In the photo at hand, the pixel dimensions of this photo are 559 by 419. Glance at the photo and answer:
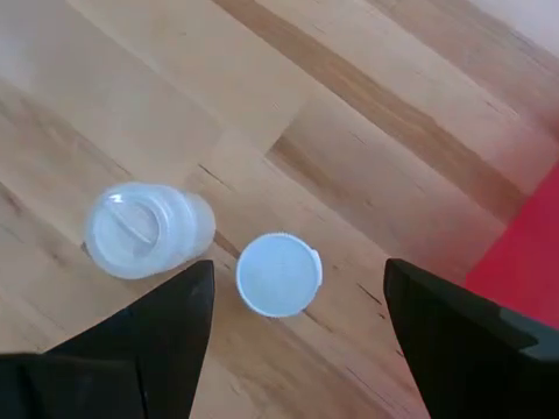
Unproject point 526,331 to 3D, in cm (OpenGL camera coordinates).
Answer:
(4.2, -2.1, -6.5)

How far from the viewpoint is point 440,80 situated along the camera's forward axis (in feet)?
0.58

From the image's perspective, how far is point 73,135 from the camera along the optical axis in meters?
0.18

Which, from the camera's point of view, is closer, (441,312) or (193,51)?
(441,312)

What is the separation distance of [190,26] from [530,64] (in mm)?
160

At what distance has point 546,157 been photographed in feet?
0.57

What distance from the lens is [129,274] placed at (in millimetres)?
117

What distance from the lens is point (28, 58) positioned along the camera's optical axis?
7.03 inches

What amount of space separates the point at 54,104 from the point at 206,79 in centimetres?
7.6

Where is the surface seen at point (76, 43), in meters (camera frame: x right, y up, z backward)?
(-0.099, 0.081, -0.178)

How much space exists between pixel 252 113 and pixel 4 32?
0.13 m

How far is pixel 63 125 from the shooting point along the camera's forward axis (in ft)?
0.58

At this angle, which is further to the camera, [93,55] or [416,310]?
[93,55]

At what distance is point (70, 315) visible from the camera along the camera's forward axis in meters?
0.18

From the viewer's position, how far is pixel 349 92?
177mm

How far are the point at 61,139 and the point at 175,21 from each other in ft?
0.26
